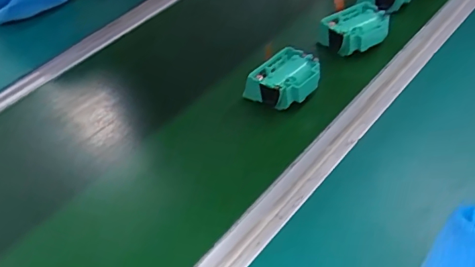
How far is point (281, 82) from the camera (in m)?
0.543
